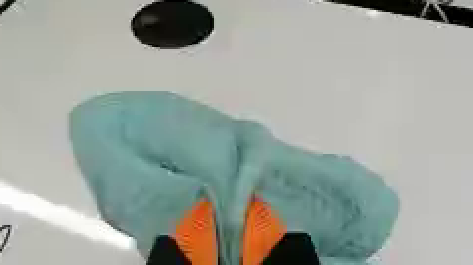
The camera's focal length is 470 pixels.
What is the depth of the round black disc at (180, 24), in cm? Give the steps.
Actual span ≈ 8.8 cm
Opposite edges: (131, 24), (212, 24)
Apparent span = 212 − 131 = 81 px
Distance from the camera = focal length × actual span ÷ apparent span = 470 × 8.8 ÷ 81 = 51.1 cm
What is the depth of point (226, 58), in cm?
47.6
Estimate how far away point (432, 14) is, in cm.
53.2
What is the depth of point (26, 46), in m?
0.487
